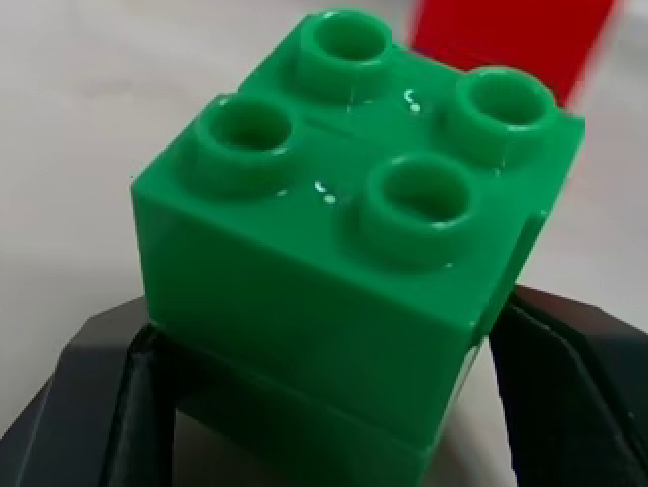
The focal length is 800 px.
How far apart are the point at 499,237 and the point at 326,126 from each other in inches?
0.85

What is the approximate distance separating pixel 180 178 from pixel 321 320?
1.9 centimetres

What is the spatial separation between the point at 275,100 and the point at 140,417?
36 millimetres

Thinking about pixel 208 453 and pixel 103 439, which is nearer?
pixel 103 439

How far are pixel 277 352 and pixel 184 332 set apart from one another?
0.011 metres

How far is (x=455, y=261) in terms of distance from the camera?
73mm

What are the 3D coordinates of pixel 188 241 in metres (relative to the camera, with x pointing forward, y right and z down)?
(0.075, -0.013, 0.000)

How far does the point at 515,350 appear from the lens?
9.6 centimetres

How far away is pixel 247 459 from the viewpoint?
0.092 metres

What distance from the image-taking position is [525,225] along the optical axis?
7.9 cm

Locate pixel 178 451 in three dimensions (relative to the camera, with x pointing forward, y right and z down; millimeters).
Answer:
(92, -17, 24)

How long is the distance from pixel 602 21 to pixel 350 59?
62 mm

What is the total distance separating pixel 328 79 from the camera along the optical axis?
3.36 inches

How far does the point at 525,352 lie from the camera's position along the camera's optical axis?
9.4 centimetres

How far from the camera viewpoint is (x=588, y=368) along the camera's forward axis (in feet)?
0.260

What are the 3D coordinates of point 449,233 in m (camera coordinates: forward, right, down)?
(0.071, 0.011, -0.001)

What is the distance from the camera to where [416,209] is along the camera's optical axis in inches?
3.02

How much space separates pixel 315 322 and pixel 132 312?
0.091ft

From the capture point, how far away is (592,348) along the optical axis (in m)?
0.081
